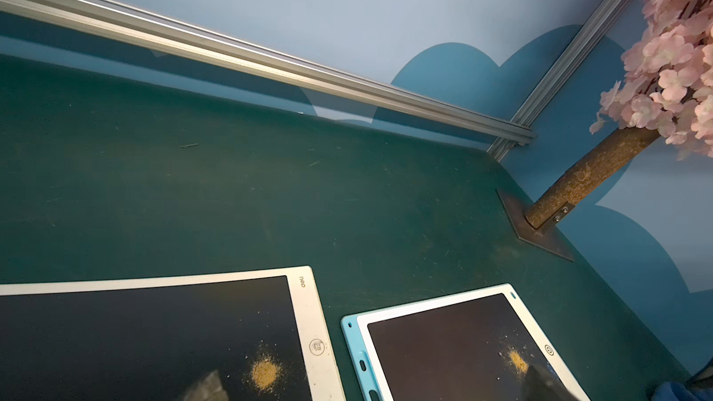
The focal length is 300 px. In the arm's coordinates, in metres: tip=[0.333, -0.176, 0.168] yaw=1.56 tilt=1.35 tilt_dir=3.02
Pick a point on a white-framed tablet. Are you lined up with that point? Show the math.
White-framed tablet: at (88, 354)
Where the gripper would land if it went straight down: below the picture
Gap right in the picture ≈ -0.123 m
Gap up in the picture ≈ 0.045 m
Picture right, in the arm's axes = (cos(yaw), sin(yaw)) = (cos(1.56), sin(1.56)) = (0.011, 1.000)
Picture up, in the arm's axes = (-sin(yaw), cos(yaw)) = (-1.000, 0.011)
Move = gap right × picture right + gap up × picture up = -0.123 × (0.011, 1.000) + 0.045 × (-1.000, 0.011) = (-0.046, -0.123) m
Goal = tip + move = (0.333, -0.176) + (-0.046, -0.123) = (0.287, -0.299) m
Distance to move = √((-0.046)² + (-0.123)²) = 0.131 m
Lined up (within 0.02 m)? 0.131 ≥ 0.02, so no
